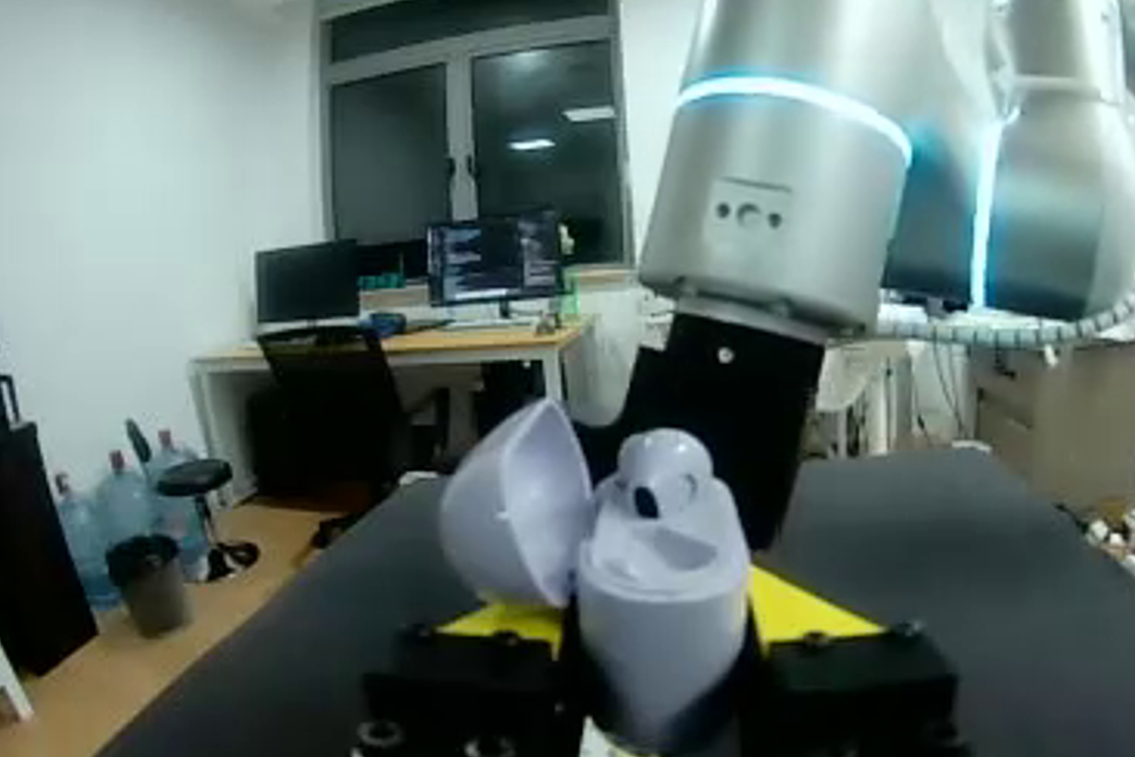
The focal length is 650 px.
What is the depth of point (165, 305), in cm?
214.3
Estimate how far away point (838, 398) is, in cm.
123.1
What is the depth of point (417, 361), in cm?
218.7
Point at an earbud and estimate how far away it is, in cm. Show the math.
Location: (662, 466)
Edge pixels: (646, 433), (684, 508)
Apparent span = √((684 - 646)² + (508 - 433)²) = 84 px
True span ≈ 1.3 cm
Distance = focal length × true span / apparent span = 650 × 1.3 / 84 = 10.1 cm
